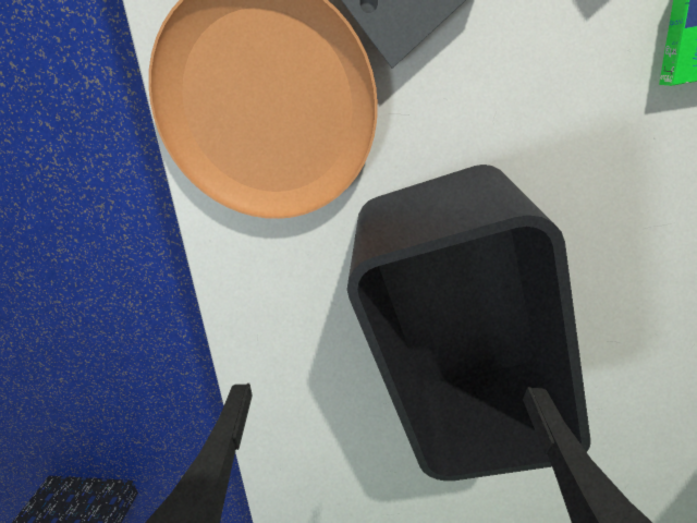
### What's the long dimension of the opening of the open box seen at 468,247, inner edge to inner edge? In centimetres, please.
around 19.0 centimetres

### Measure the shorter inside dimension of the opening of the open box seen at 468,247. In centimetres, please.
around 10.9 centimetres

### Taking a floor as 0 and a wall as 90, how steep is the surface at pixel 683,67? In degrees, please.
around 0 degrees

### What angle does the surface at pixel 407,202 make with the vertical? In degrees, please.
around 0 degrees

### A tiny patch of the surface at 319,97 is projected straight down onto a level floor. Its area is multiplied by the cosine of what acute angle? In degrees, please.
around 0 degrees

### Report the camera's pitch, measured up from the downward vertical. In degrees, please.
around 28 degrees

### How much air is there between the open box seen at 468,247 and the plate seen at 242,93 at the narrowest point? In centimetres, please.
around 2.2 centimetres

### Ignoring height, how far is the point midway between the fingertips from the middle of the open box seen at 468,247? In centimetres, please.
around 12.2 centimetres

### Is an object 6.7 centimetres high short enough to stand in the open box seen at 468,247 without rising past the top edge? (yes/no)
yes

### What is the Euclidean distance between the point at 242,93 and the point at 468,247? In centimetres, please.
around 20.8 centimetres

